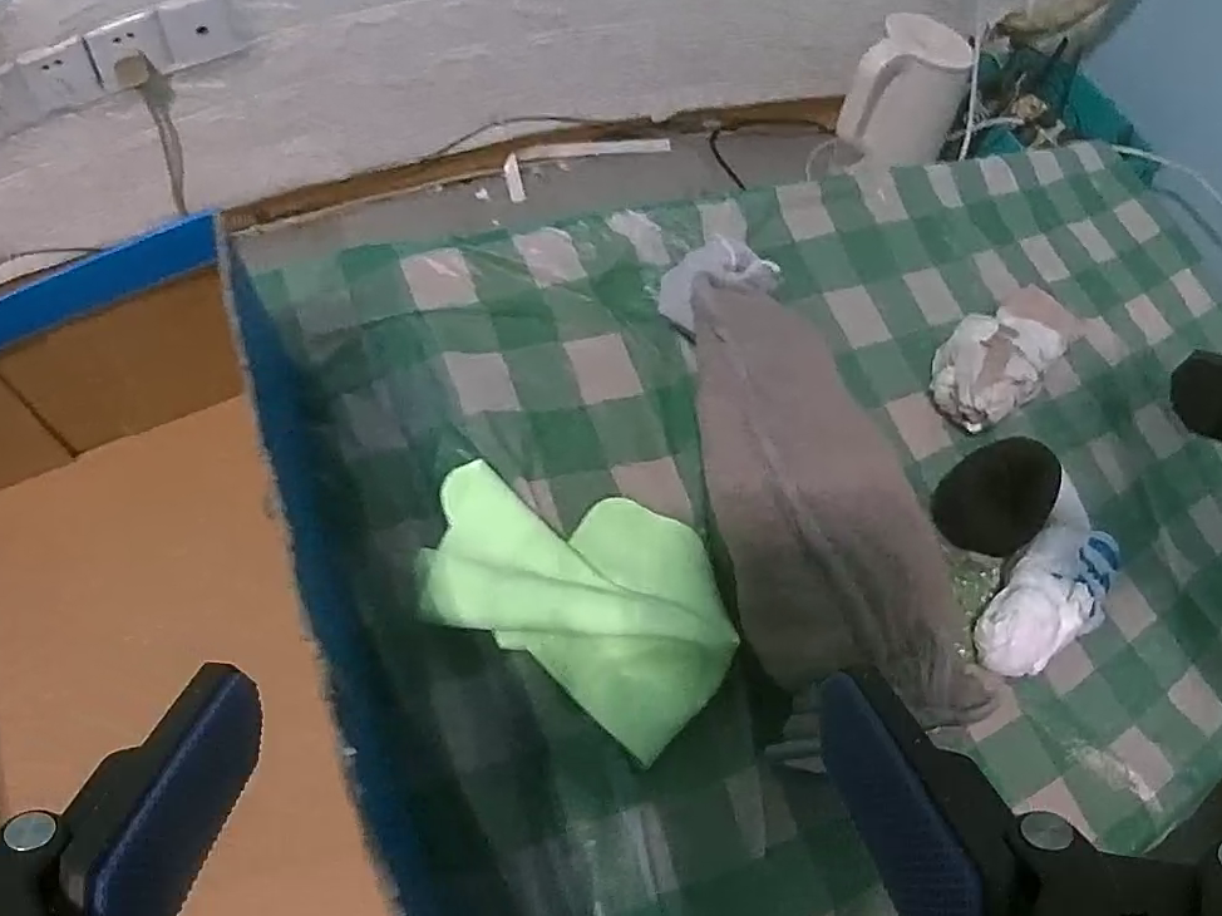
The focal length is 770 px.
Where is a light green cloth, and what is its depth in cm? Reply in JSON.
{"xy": [620, 616], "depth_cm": 27.3}
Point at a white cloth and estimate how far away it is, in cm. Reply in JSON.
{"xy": [718, 259], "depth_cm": 33.0}
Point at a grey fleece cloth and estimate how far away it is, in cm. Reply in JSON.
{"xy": [829, 542], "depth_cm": 26.6}
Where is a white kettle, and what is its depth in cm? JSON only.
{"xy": [906, 94], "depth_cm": 76.6}
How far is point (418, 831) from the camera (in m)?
0.250
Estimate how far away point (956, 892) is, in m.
0.064
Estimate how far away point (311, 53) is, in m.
0.740
